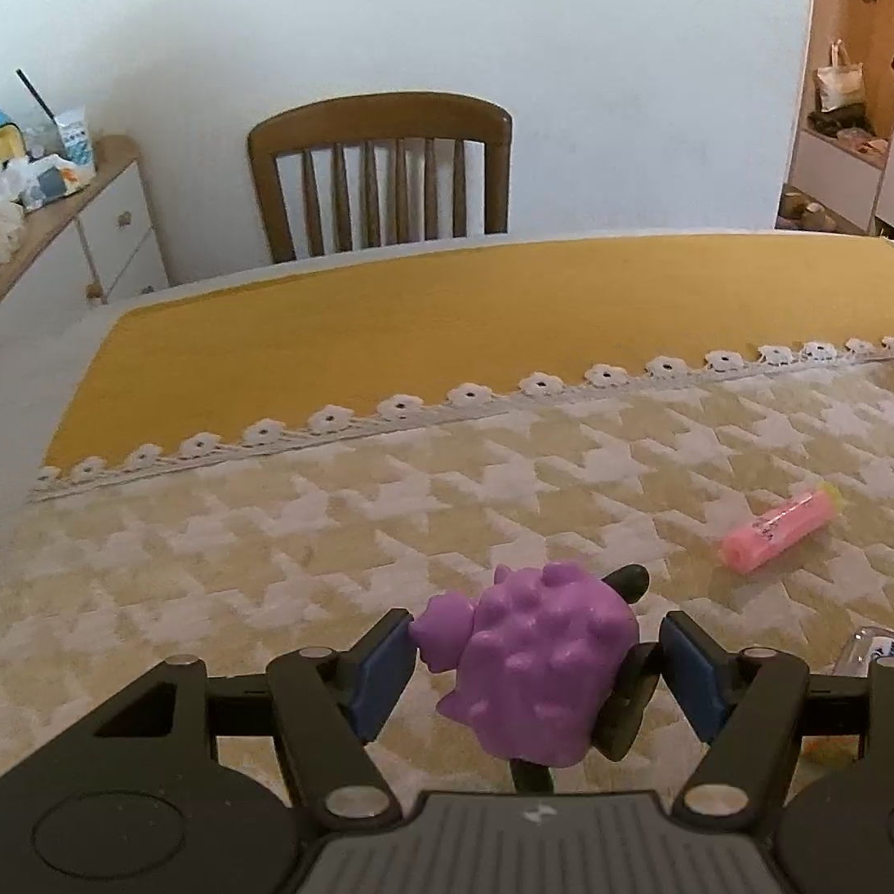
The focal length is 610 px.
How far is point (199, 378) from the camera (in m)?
0.306
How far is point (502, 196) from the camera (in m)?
0.854
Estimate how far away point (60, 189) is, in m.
0.571
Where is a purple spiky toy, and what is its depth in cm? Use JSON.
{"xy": [532, 670], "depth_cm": 12.3}
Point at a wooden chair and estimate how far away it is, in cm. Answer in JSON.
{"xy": [380, 169], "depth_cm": 91.0}
